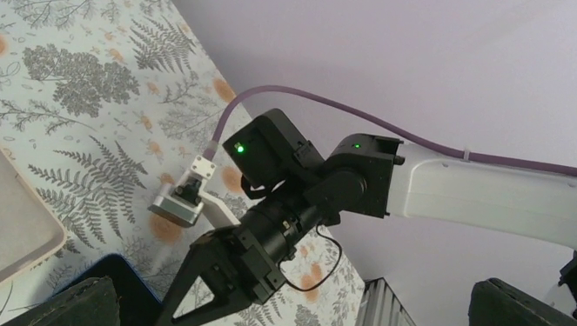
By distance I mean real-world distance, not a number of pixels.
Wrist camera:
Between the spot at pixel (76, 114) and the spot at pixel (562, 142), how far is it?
A straight line from the spot at pixel (562, 142) to the spot at pixel (76, 114) would be 66.5 cm long.
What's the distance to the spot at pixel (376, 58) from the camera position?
Looking through the camera, the spot at pixel (376, 58) is about 61.5 cm away.
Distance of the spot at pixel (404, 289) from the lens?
Measured from the camera, the spot at pixel (404, 289) is 75.7 cm away.
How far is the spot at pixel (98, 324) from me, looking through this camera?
The distance between the lens and the spot at pixel (98, 324) is 8.6 cm.
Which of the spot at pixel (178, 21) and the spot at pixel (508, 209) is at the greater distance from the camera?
Out of the spot at pixel (178, 21) and the spot at pixel (508, 209), the one further from the camera is the spot at pixel (178, 21).
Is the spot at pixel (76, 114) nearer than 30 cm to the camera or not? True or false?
false
